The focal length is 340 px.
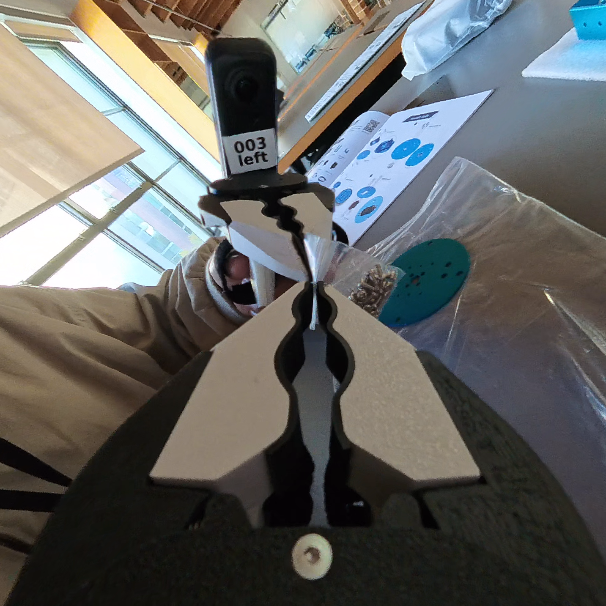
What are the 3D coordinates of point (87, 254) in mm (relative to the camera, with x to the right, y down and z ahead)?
(-1572, -335, 2608)

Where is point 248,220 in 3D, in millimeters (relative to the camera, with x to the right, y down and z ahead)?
(-29, -44, 193)

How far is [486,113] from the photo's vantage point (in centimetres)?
33.6

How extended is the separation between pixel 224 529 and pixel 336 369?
60mm

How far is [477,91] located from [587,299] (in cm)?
33.0

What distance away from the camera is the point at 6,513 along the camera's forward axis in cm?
24.3

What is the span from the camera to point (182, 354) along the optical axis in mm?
431

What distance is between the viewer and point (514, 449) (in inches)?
2.58

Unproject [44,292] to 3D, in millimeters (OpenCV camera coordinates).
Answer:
(-287, -9, 396)

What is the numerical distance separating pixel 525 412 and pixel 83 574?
0.160 m

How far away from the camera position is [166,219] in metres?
3.769

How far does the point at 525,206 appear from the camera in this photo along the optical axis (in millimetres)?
218

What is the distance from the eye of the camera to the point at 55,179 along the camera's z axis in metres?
2.485

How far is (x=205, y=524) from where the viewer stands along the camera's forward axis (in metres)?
0.057

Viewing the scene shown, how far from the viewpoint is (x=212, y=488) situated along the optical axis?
6.2cm
